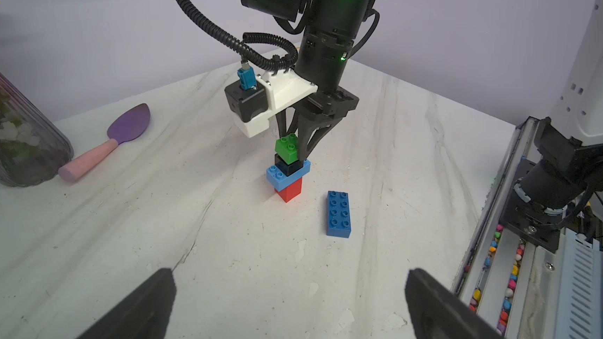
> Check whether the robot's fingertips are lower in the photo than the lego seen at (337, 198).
yes
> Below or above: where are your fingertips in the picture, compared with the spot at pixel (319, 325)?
above
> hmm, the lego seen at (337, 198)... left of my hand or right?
right
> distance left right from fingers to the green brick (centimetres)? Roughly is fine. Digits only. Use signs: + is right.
-1
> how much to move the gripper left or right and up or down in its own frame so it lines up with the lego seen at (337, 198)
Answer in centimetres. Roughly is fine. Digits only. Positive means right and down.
(7, 15)
